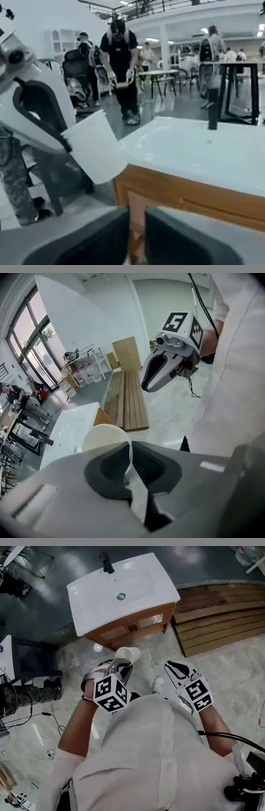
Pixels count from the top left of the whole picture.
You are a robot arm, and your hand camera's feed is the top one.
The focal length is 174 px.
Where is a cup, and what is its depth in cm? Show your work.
Position in the image: (98, 147)
Edges: (75, 160), (116, 139)
Apparent span = sqrt((116 - 75)**2 + (160 - 139)**2) = 46 px
Actual span ~ 5.8 cm
Distance = focal length * actual span / apparent span = 174 * 5.8 / 46 = 21.9 cm
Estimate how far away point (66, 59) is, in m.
2.594
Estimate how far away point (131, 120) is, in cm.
235.1
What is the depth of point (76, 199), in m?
1.377
